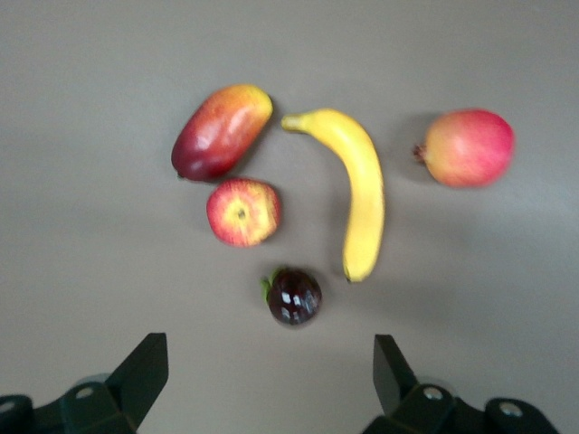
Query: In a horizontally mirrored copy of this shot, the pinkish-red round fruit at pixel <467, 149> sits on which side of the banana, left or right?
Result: left
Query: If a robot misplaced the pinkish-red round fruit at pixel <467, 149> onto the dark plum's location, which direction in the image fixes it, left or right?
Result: right
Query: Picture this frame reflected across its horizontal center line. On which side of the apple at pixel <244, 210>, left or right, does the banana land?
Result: right
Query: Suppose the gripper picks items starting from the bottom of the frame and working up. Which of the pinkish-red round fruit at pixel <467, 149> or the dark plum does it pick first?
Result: the dark plum
